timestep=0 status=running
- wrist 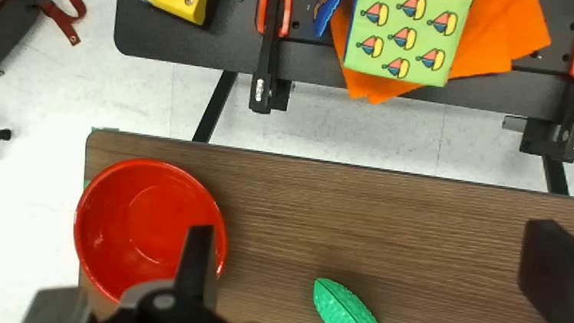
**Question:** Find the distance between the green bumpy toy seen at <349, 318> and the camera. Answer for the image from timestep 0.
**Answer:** ~54.3 cm

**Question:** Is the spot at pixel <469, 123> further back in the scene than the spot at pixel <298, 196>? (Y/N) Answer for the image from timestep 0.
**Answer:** Y

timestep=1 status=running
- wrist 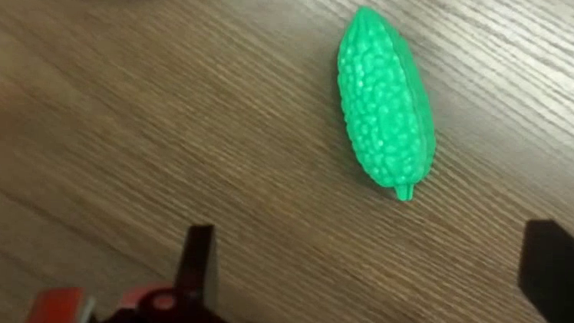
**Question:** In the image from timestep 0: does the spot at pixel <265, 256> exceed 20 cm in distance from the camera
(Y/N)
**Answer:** Y

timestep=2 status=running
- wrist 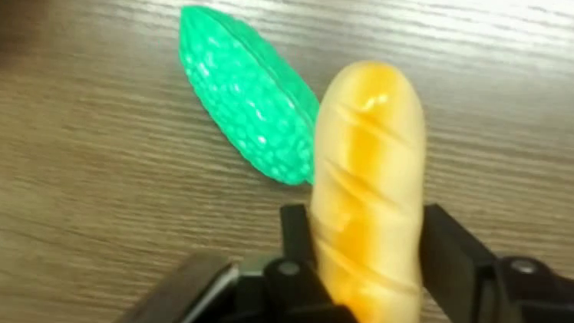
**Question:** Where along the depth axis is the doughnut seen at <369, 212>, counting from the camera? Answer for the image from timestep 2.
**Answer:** ~14.8 cm

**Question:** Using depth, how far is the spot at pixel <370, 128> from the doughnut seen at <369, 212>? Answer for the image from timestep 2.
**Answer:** ~2.2 cm

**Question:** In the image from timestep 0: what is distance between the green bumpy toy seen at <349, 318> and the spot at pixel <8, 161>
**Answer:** ~111.4 cm

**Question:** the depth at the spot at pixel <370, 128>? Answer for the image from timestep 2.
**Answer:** ~14.9 cm

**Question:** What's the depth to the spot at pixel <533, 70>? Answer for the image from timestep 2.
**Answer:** ~27.4 cm

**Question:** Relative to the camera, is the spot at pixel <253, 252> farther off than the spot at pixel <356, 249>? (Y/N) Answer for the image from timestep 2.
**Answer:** Y

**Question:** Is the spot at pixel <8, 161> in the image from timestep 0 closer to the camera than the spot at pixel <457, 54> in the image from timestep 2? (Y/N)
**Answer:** N

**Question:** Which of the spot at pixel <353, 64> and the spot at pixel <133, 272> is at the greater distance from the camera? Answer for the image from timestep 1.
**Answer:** the spot at pixel <133, 272>

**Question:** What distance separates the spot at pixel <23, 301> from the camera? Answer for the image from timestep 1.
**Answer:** ~33.1 cm

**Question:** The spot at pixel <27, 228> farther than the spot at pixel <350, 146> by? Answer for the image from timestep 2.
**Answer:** ~13.3 cm

